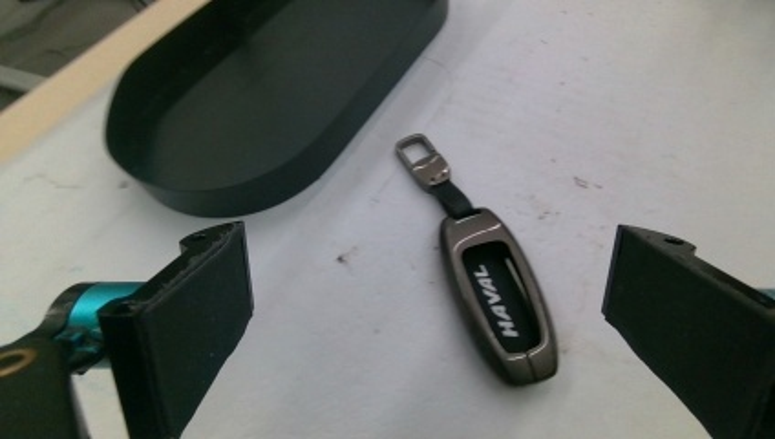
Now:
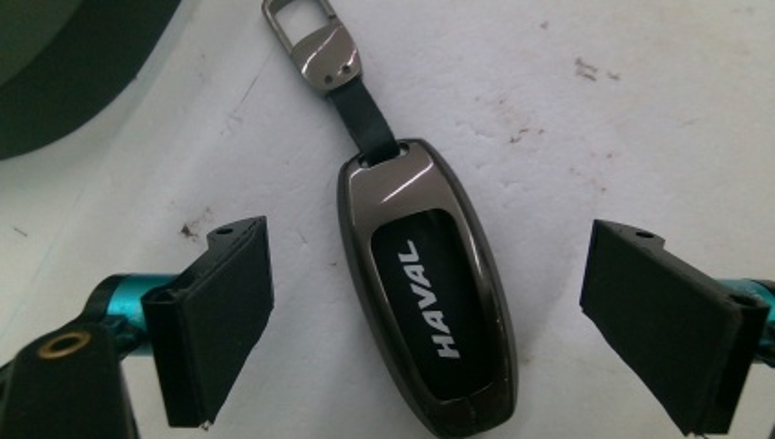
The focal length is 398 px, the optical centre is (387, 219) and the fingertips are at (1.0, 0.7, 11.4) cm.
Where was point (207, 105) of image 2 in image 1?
[359, 193]
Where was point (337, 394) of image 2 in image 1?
[432, 369]
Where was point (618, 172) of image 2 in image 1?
[609, 237]
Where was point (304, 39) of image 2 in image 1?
[418, 160]
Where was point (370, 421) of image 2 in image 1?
[456, 391]
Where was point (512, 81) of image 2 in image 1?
[537, 187]
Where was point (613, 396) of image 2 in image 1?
[631, 380]
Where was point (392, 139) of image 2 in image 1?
[471, 207]
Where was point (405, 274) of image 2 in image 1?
[479, 284]
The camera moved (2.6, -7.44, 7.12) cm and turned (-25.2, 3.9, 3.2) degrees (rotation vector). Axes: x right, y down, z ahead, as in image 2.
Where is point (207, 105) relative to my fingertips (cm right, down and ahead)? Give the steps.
Same point in image 1: (359, 193)
Lens distortion: small
Without the rotation = (359, 193) rotated by (25.2, -3.9, -3.2) degrees = (318, 1)
Disparity in x = 318 - 207 = 111 px
Pixels from centre = 318 - 387 = -69 px
Depth = (focal length * move right - pixels from centre * move ahead) / disparity = (398 * 2.6 - (-69) * 7.12) / 111 = (1034.8 - (-491.28)) / 111 = 1526.08 / 111 = 13.7 cm
Right of the camera = (x - centre x) * depth / focal length = (207 - 387) * 13.7 / 398 = -6.2 cm
Down from the camera = (y - centre y) * depth / focal length = (105 - 219) * 13.7 / 398 = -3.9 cm
Offset = (right, down, depth) - fingertips = (-6.2, -3.9, 13.7) - (1.0, 0.7, 11.4) = (-7.2, -4.6, 2.3) cm
Between the fingers? no
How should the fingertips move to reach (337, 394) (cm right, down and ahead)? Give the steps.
Same point in image 1: (432, 369)
Lens distortion: small
Without the rotation = (432, 369) rotated by (25.2, -3.9, -3.2) degrees = (405, 185)
Disparity in y = 185 - 394 = -209 px
Pixels from centre = 185 - 219 = -34 px
Depth = (focal length * move down - pixels from centre * move ahead) / disparity = (398 * (-7.44) - (-34) * 7.12) / (-209) = (-2961.12 - (-242.08)) / (-209) = -2719.04 / (-209) = 13.0 cm
Right of the camera = (x - centre x) * depth / focal length = (337 - 387) * 13.0 / 398 = -1.6 cm
Down from the camera = (y - centre y) * depth / focal length = (394 - 219) * 13.0 / 398 = 5.7 cm
Offset = (right, down, depth) - fingertips = (-1.6, 5.7, 13.0) - (1.0, 0.7, 11.4) = (-2.6, 5.0, 1.6) cm
Between the fingers? no
